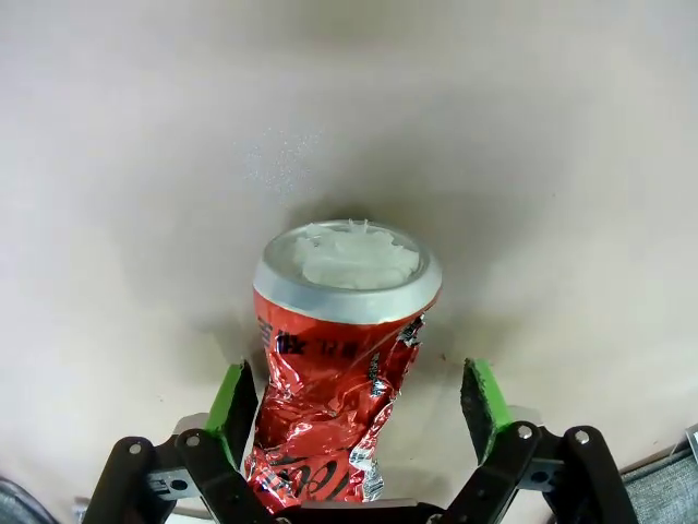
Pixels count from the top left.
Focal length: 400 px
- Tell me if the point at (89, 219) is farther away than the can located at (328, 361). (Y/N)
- Y
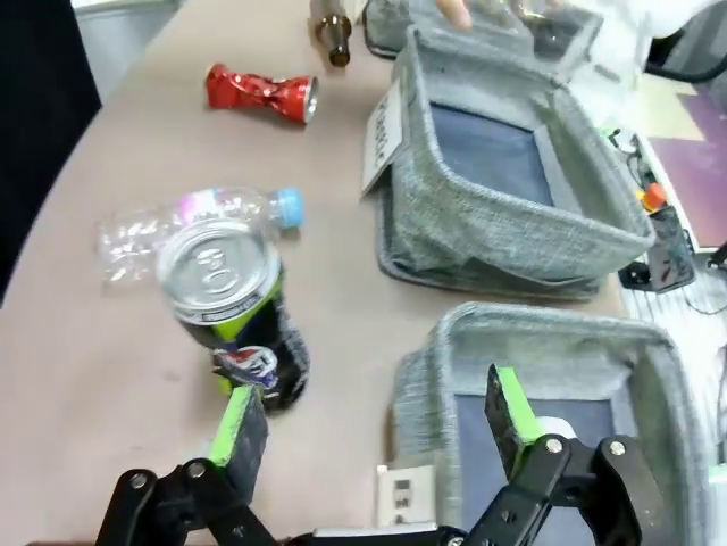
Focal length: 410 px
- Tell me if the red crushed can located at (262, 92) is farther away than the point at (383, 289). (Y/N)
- Y
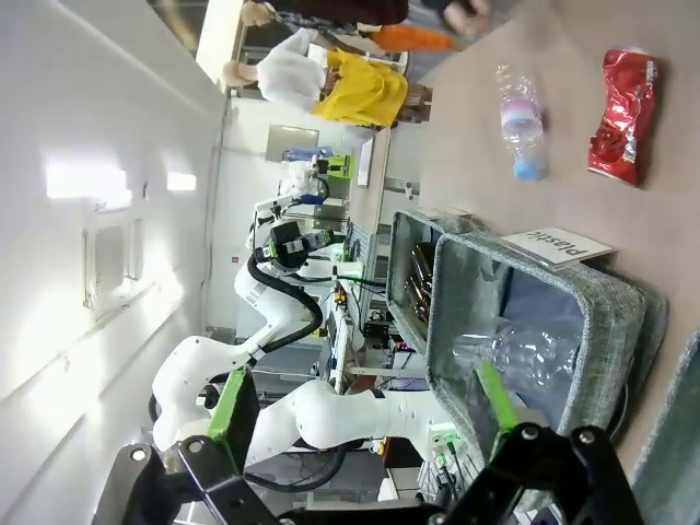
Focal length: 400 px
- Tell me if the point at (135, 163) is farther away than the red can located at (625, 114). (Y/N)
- Y
